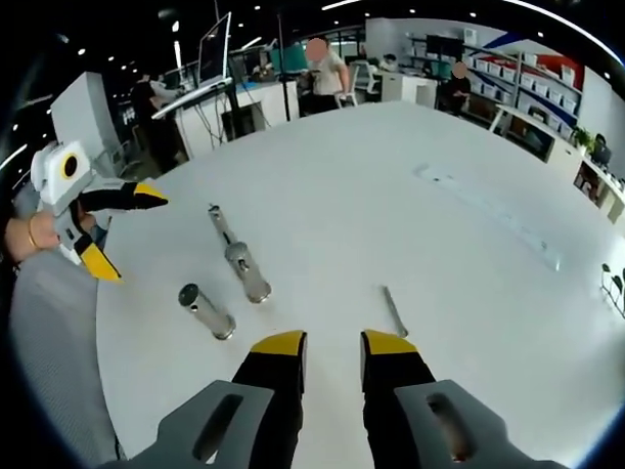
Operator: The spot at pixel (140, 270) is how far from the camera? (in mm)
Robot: about 234 millimetres
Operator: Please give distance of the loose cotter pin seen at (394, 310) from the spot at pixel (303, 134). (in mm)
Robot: about 460 millimetres
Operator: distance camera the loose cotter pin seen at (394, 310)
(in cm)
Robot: about 17.4 centimetres
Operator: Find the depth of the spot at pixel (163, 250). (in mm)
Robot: about 258 millimetres
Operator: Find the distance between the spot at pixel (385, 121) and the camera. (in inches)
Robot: about 21.6 inches
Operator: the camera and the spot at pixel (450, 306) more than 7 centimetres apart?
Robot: yep
